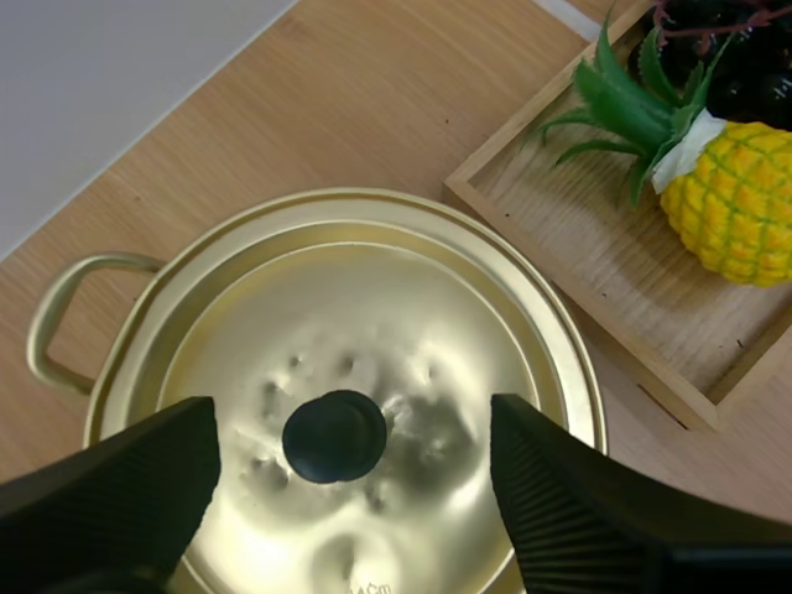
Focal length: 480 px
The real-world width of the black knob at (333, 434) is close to thirty-two millimetres.
